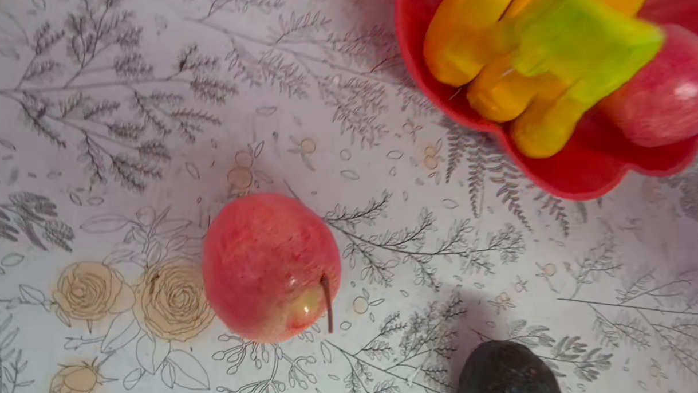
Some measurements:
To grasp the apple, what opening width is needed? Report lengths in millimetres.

about 59 millimeters

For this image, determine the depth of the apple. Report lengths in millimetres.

about 149 millimeters

